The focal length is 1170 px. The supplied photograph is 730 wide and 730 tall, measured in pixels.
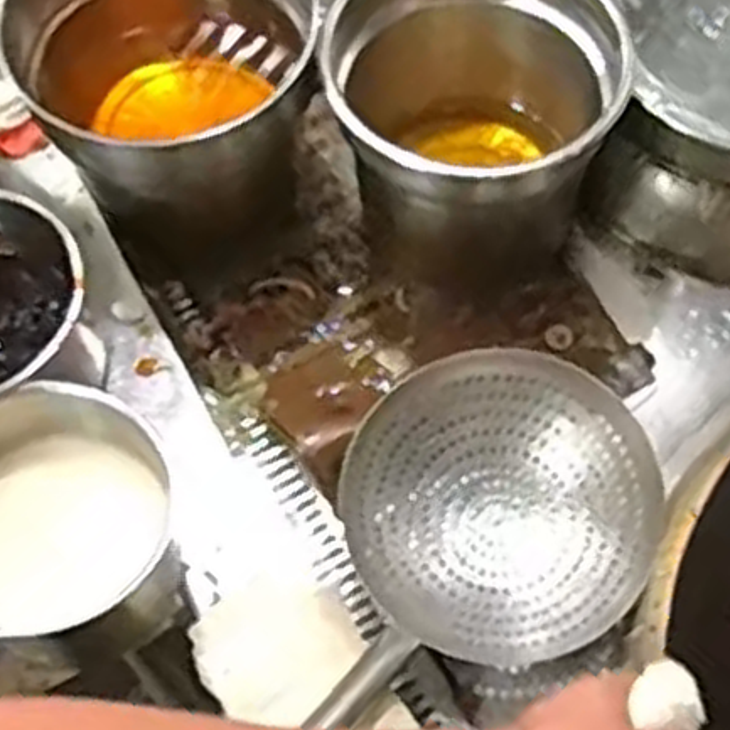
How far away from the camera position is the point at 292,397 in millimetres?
943

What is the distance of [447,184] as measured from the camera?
86.3 cm

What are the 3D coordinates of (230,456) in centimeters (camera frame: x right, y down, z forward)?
(-10.3, 7.1, 91.0)

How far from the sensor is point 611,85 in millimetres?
847

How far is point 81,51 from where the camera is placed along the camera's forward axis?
948 mm

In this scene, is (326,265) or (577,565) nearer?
(577,565)

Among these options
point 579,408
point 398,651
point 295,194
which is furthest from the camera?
point 295,194

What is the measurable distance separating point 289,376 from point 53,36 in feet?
1.036

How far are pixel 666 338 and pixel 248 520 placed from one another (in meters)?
0.372

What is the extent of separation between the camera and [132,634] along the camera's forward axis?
815 millimetres

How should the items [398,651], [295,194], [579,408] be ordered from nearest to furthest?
[398,651] → [579,408] → [295,194]

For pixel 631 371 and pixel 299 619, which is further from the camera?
pixel 631 371

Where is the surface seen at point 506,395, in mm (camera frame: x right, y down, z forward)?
(108, 23, 891)

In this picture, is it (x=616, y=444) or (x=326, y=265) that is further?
(x=326, y=265)

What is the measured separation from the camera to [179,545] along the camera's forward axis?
0.844 m

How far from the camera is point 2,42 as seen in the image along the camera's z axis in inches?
35.14

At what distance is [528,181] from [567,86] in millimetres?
148

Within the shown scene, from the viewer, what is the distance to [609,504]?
855 millimetres

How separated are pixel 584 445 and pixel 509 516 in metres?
0.078

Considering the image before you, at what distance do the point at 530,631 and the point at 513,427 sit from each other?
0.160 meters

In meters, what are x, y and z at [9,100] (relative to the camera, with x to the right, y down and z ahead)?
(-0.288, -0.214, 0.990)

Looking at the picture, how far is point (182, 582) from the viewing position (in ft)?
2.723

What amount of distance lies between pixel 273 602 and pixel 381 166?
0.333 m
